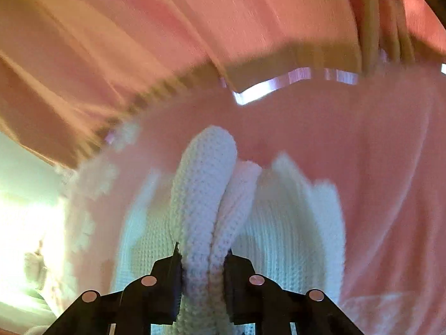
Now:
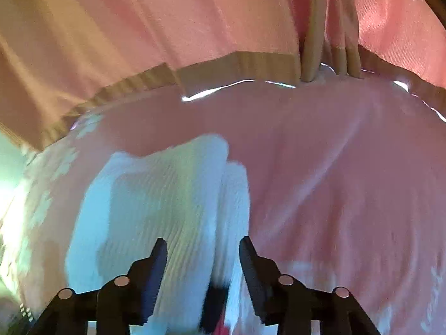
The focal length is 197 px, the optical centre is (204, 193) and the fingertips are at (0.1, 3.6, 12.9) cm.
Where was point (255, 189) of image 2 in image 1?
[346, 212]
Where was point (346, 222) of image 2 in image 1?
[431, 242]
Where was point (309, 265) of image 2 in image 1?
[398, 295]
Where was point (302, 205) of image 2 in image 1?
[393, 227]
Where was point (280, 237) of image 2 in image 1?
[373, 268]
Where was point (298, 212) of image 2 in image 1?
[390, 236]
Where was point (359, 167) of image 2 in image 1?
[438, 173]
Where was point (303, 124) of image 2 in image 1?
[380, 125]
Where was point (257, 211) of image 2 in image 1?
[352, 240]
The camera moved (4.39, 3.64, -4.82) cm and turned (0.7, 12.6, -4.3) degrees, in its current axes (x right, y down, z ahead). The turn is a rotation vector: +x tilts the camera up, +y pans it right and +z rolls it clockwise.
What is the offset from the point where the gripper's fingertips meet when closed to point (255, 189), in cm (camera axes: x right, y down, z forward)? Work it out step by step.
In image 1: (346, 212)
Lens distortion: too large to triangulate
Estimated depth ≈ 25.0 cm
Right of the camera = (x - centre x) * depth / focal length = (255 - 204) * 25.0 / 197 = 6.5 cm
Down from the camera = (y - centre y) * depth / focal length = (189 - 193) * 25.0 / 197 = -0.5 cm
From the fingertips = (right, down, depth) - fingertips = (6.5, -0.5, 25.0) - (0.1, 3.6, 12.9) = (6.4, -4.1, 12.1) cm
Between the fingers? no
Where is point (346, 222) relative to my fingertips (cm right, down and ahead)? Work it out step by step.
In image 1: (431, 242)
Lens distortion: too large to triangulate
Estimated depth ≈ 19.2 cm
Right of the camera ≈ 17.2 cm
Down from the camera ≈ 3.5 cm
From the fingertips = (right, down, depth) - fingertips = (17.2, 3.5, 19.2) - (0.1, 3.6, 12.9) = (17.1, -0.1, 6.3) cm
Between the fingers? no
